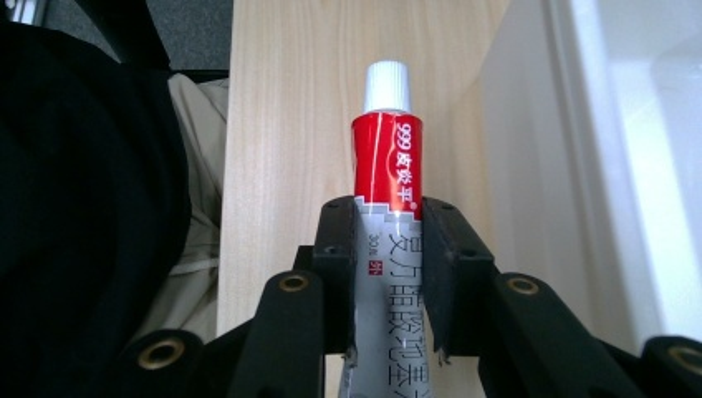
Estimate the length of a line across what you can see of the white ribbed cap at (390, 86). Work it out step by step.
Real span ≈ 1.4 cm
Endpoints: (366, 86), (408, 86)
Span in the image = 408 - 366 = 42 px
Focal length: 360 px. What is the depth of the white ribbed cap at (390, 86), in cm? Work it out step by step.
Depth = focal length * real span / span in the image = 360 * 1.4 / 42 = 12.0 cm
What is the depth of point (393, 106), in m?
0.114
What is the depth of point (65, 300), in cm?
23.2
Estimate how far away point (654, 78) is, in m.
0.243
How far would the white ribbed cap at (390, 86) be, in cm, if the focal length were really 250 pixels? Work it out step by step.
Depth = focal length * real span / span in the image = 250 * 1.4 / 42 = 8.3 cm
